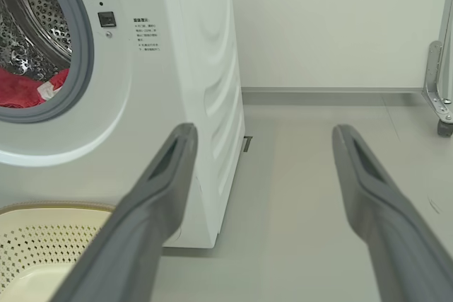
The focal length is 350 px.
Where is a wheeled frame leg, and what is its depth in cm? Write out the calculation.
Pixel: (435, 51)
Edge pixels: (429, 47), (444, 136)
Apparent size = √((444 - 429)² + (136 - 47)²) = 90 px
True size ≈ 26.4 cm
Distance = focal length × true size / apparent size = 350 × 26.4 / 90 = 102.7 cm
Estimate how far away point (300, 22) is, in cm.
100.4
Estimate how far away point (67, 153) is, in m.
0.581
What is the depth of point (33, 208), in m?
0.619
